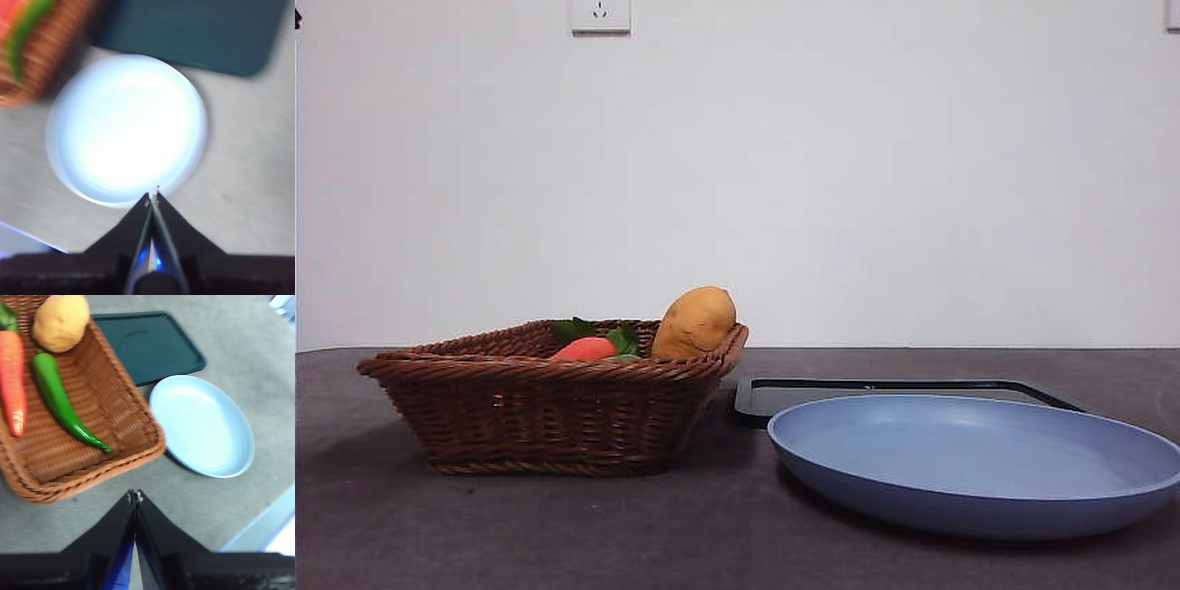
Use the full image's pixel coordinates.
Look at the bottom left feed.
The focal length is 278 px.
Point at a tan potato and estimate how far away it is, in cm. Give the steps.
Position in the image: (61, 321)
Endpoints: (33, 324), (88, 324)
Size in pixels = 88 - 33 = 55 px
True size ≈ 7.3 cm
Distance from the camera = focal length × true size / size in pixels = 278 × 7.3 / 55 = 36.9 cm
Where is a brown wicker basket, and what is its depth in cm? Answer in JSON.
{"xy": [57, 455], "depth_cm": 34.1}
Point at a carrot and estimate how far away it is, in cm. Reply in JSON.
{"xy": [7, 375], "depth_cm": 33.1}
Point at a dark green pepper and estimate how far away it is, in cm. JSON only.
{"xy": [59, 399], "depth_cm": 34.8}
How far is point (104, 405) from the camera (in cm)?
39.9
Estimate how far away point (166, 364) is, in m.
0.534
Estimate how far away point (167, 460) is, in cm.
42.3
